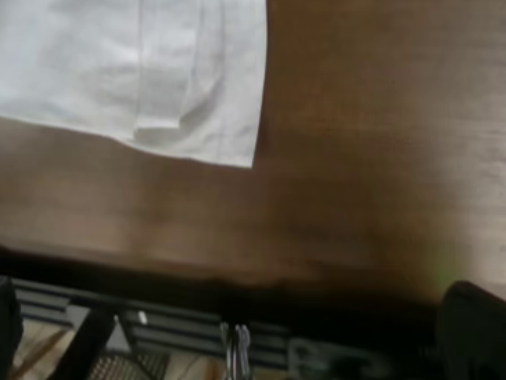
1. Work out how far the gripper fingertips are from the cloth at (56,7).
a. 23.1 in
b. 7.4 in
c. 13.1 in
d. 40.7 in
b.
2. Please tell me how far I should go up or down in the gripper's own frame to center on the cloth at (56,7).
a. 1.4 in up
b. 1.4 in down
a.
